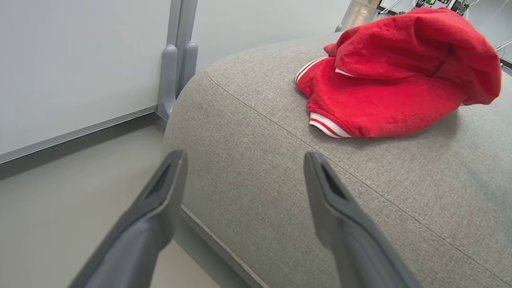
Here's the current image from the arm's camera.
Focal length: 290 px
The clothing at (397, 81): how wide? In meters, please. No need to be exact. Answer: My estimate is 0.13 meters.
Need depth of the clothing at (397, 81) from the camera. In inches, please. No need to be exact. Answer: Estimated at 13 inches.
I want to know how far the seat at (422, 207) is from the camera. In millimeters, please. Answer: The depth is 294 millimeters.
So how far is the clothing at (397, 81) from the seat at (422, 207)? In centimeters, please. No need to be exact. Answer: I get 14 centimeters.
